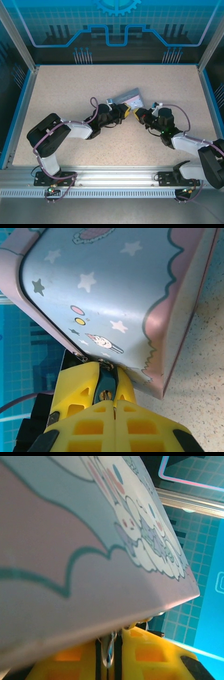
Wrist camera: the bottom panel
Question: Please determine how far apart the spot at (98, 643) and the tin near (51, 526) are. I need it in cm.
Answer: It's about 4.7 centimeters.

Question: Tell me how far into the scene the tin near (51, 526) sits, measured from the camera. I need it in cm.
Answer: Roughly 5.2 centimeters.

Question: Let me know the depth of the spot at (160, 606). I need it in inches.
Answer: Around 3.6 inches.

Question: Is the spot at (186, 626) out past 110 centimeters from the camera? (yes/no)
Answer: no

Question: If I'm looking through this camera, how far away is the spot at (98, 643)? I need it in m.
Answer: 0.070 meters.

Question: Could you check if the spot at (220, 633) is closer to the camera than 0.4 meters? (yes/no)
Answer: no

